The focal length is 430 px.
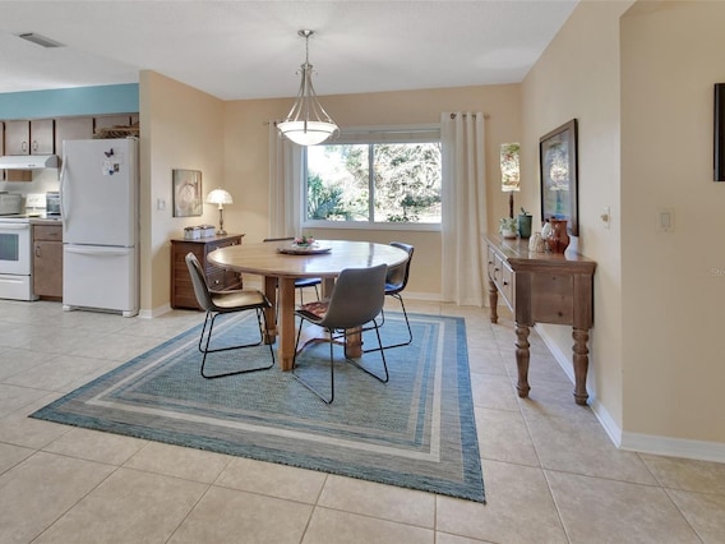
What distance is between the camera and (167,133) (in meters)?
4.38

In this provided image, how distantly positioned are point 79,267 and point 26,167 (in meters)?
1.73

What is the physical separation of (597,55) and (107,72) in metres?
4.45

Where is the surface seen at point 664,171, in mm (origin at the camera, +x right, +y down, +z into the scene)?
(1371, -455, 1986)

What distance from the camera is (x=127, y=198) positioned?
412 centimetres

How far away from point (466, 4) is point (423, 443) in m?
2.74

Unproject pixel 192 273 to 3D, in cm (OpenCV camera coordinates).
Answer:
(-114, 1, 281)

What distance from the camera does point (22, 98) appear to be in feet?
16.9

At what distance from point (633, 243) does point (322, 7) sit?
7.86ft

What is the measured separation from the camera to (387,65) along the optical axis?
4097mm

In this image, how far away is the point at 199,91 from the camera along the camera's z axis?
489 cm

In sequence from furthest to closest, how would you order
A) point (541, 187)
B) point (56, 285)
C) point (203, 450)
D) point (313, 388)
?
point (56, 285) > point (541, 187) > point (313, 388) > point (203, 450)

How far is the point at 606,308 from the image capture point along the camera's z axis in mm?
2263

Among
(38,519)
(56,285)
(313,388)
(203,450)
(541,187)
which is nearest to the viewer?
(38,519)

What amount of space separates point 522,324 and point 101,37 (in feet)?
12.6

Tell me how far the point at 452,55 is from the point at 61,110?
4.58m

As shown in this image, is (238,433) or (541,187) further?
(541,187)

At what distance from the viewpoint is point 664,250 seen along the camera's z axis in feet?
6.57

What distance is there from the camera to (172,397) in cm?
251

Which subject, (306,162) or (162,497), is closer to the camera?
(162,497)

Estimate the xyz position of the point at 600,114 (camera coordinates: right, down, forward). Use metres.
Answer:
(1.27, -0.84, 2.33)

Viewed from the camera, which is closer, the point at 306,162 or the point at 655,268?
the point at 655,268

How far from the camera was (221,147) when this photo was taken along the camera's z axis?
5.46 meters
